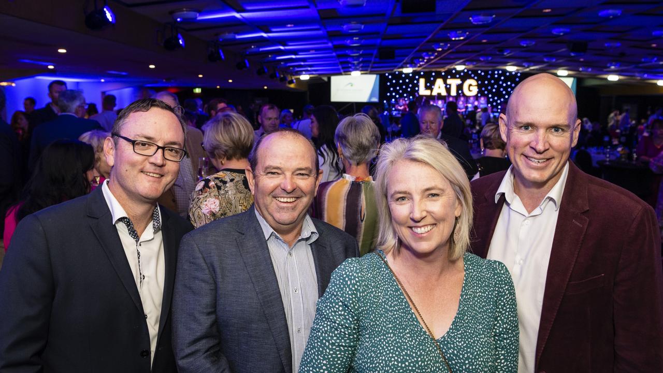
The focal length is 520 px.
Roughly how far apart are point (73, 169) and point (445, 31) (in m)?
8.80

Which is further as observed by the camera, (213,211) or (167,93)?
(167,93)

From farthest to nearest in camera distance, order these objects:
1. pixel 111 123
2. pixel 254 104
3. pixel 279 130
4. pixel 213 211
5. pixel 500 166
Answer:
1. pixel 254 104
2. pixel 111 123
3. pixel 500 166
4. pixel 213 211
5. pixel 279 130

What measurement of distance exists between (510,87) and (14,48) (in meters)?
18.7

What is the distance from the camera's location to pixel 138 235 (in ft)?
5.89

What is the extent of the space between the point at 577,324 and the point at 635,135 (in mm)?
17997

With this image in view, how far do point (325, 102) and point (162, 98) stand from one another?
20676 mm

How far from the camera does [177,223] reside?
196 cm

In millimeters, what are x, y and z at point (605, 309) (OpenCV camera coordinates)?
(914, 409, 1731)

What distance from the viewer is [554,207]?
1849mm

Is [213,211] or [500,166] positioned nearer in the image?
[213,211]

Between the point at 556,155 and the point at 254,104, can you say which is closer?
the point at 556,155

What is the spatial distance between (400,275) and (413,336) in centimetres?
19

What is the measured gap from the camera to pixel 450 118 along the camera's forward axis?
6559 millimetres

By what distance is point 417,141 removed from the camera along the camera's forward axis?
1.64m

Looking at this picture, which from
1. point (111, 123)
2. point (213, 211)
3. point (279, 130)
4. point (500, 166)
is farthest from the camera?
point (111, 123)

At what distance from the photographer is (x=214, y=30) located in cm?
884

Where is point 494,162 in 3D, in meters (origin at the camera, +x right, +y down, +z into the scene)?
(1.39, -0.20, 4.43)

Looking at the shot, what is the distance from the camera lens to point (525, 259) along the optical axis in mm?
1848

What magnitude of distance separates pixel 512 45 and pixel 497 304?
1182 centimetres

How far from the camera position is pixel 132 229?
1.78 m

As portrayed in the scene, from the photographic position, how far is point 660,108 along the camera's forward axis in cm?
2188

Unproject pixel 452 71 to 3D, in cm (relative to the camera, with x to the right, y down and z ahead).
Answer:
(507, -481, 2167)
